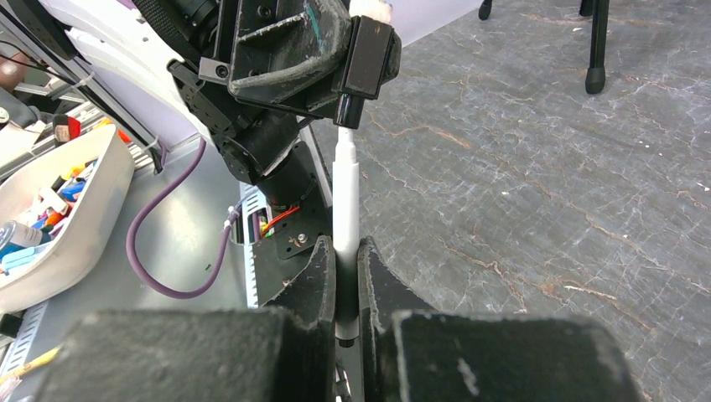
<question>which is nearer, the spot at (318, 203) or the spot at (622, 157)</question>
<answer>Pretty sure it's the spot at (622, 157).</answer>
<question>whether the spot at (260, 290) is farther from the viewer than the spot at (547, 245)
Answer yes or no.</question>
<answer>yes</answer>
<question>how far away is the spot at (260, 290) from the spot at (54, 291)
Use centimeters.</question>
<answer>The distance is about 34.7 cm.</answer>
<question>Work out how far the spot at (71, 236) is from the camera's viewpoint. Use centimeters.</question>
<answer>Its depth is about 49.9 cm.</answer>
<question>From this vantage point, how far off is the spot at (661, 43) (centimeters)?</question>
<answer>That's 40.3 cm.</answer>
<question>If I'm looking through this camera, how far away is the spot at (54, 291) (centimeters)?</question>
<answer>It's roughly 51.2 cm from the lens.</answer>
